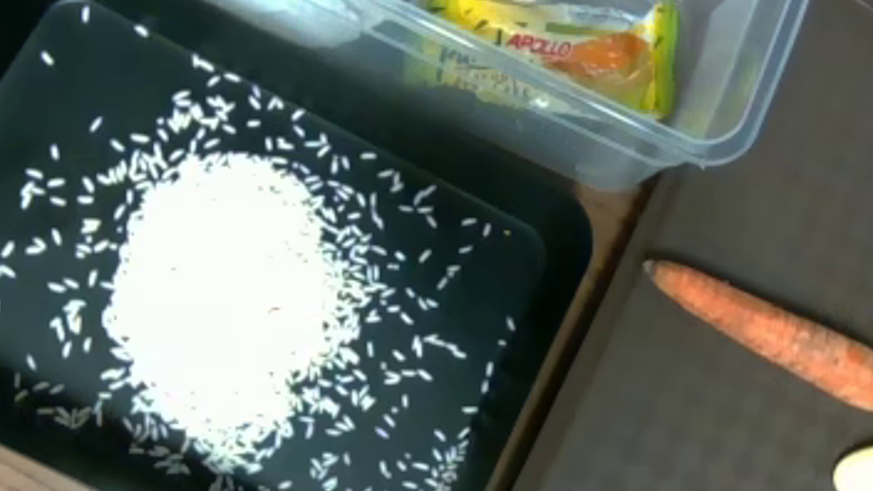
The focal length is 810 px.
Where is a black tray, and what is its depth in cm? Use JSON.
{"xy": [63, 21], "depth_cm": 35.3}
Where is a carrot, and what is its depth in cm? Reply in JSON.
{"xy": [839, 365], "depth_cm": 37.8}
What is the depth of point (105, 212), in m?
0.34
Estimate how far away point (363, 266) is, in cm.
35.7
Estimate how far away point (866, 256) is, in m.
0.40
